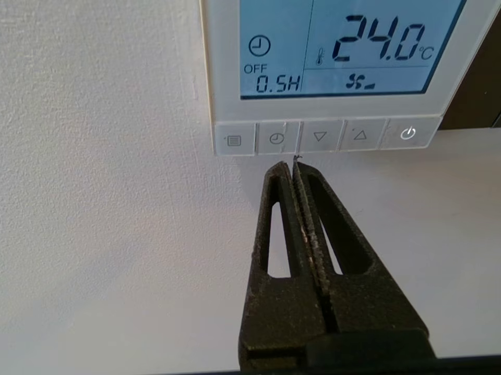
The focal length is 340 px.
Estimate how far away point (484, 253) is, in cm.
22.6
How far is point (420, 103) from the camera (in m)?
0.115
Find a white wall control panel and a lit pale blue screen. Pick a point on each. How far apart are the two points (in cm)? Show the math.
White wall control panel: at (221, 77), depth ≈ 10.3 cm
Lit pale blue screen: at (341, 46), depth ≈ 9.9 cm
Offset in the image plane ≈ 3.7 cm
Depth offset = 10.3 - 9.9 = 0.4 cm
Total distance = sqrt(offset in the image plane^2 + depth offset^2) = sqrt(3.7^2 + 0.4^2) = 3.7 cm
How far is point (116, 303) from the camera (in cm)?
23.2
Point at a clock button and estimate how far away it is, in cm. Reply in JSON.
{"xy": [276, 138], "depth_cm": 11.5}
